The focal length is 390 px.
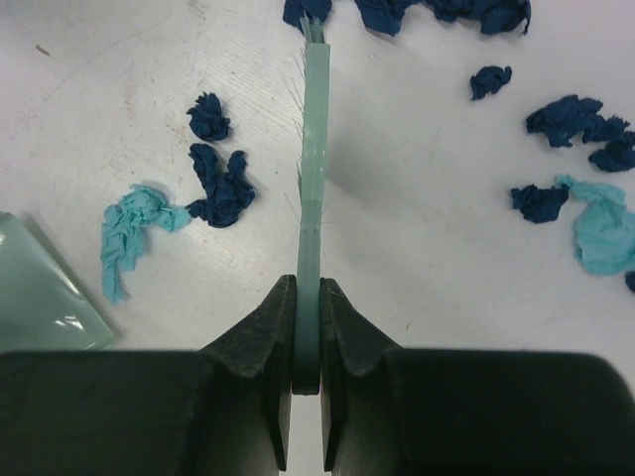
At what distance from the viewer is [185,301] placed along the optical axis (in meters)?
0.348

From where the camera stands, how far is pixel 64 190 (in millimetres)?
330

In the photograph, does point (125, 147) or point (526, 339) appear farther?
point (526, 339)

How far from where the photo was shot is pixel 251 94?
310 mm

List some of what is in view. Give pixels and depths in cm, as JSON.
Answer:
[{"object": "brush", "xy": [314, 129], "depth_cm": 15.5}, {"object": "dustpan", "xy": [40, 288], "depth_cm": 34.9}, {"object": "table among navy scraps", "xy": [222, 183], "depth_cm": 31.2}]

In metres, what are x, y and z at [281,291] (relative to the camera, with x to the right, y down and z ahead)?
(-0.011, 0.017, 0.124)

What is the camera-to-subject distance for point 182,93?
1.021 feet

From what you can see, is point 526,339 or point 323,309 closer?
point 323,309

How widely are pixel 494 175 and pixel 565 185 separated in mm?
54

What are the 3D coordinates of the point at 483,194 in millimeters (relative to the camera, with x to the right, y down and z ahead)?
(139, -35, 322)

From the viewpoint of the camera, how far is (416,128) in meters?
0.312

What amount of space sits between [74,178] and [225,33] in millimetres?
174

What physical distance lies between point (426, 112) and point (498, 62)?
65 mm

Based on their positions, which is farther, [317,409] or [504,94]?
[317,409]

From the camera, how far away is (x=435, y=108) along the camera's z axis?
309 millimetres

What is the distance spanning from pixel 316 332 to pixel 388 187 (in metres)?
0.216

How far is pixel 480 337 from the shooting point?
34.9 cm

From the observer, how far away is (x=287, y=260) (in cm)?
33.8
